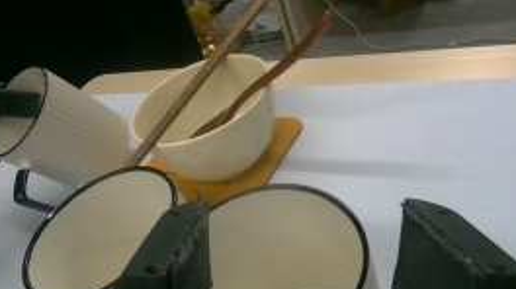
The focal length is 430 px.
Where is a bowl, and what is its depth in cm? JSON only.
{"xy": [212, 157], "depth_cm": 31.3}
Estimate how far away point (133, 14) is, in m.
1.381
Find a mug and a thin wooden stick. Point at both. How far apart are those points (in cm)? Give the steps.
Mug: at (67, 145), depth ≈ 35.7 cm
Thin wooden stick: at (257, 4), depth ≈ 39.9 cm
Offset across the image ≈ 21.0 cm
Depth offset = 39.9 − 35.7 = 4.2 cm
Distance = √(offset across the image² + depth offset²) = √(21.0² + 4.2²) = 21.4 cm
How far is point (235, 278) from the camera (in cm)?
22.9
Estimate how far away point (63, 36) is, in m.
1.194
